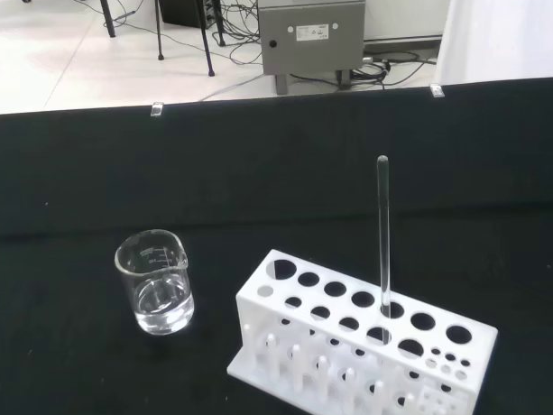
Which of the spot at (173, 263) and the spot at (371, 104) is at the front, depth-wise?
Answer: spot at (173, 263)
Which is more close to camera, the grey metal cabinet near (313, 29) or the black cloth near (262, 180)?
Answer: black cloth
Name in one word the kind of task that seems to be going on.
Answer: Labwork
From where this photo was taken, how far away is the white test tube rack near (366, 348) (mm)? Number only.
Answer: 473
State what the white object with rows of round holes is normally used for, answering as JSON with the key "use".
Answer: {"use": "holding test tubes upright"}
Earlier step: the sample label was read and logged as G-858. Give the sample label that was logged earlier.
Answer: G-858
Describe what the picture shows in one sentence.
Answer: A glass beaker holding some clear liquid and a white rack with a thin glass rod or tube standing in it sit on a black-covered table, with a grey metal box, cables and thin dark legs on the pale floor behind.
